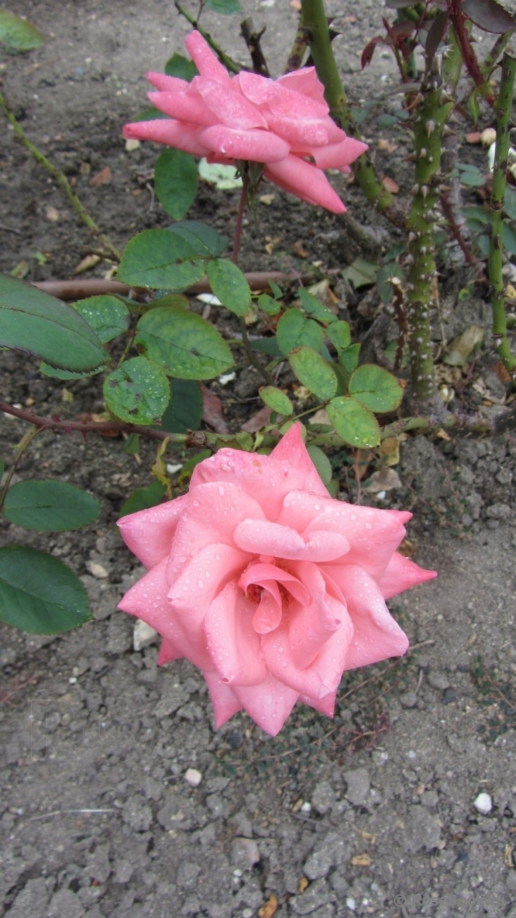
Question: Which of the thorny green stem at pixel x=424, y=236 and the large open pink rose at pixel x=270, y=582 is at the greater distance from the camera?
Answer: The thorny green stem.

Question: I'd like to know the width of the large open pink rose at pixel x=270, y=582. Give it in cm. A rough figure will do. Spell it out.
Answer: Ten centimetres.

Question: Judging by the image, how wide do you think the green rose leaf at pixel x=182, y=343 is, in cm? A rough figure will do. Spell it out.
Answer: Three centimetres.

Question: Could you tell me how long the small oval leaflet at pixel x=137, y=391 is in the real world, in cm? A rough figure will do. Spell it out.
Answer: Four centimetres.

